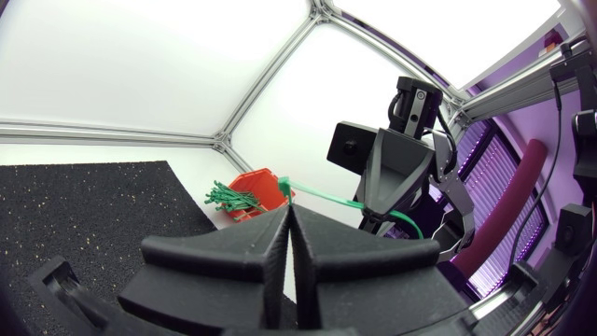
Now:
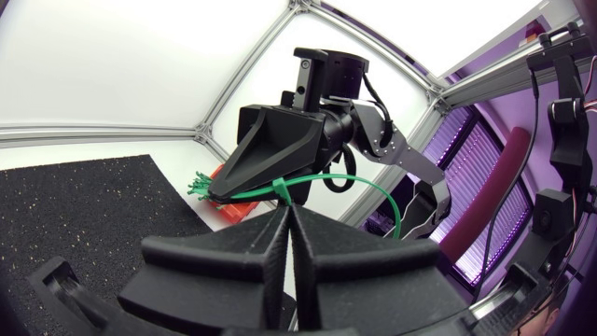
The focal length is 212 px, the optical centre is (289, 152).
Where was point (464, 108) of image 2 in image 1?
[482, 121]
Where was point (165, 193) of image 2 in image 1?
[181, 201]
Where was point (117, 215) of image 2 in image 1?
[130, 220]
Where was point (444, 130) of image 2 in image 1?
[462, 143]
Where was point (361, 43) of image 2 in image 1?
[382, 54]
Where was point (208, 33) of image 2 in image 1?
[229, 40]
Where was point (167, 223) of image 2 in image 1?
[182, 231]
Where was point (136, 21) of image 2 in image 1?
[156, 24]
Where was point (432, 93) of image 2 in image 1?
[453, 106]
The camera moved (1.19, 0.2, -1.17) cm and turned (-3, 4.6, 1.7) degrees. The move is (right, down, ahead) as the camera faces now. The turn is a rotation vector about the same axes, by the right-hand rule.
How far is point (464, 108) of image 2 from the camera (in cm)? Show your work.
Match in image 1: (482, 121)
Lens distortion: too large to triangulate
Depth ≈ 198.2 cm
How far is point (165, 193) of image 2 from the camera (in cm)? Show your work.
Match in image 1: (181, 201)
Lens distortion: too large to triangulate
Depth ≈ 46.9 cm
